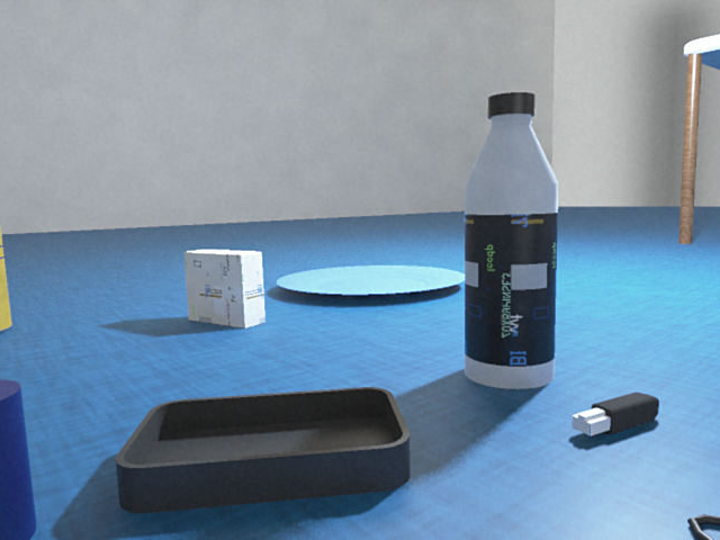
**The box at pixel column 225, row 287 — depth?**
54.5 centimeters

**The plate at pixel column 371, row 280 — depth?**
79.8 centimeters

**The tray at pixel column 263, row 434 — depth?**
28.6 centimeters

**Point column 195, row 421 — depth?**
29.4 centimeters

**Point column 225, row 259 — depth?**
54.0 centimeters

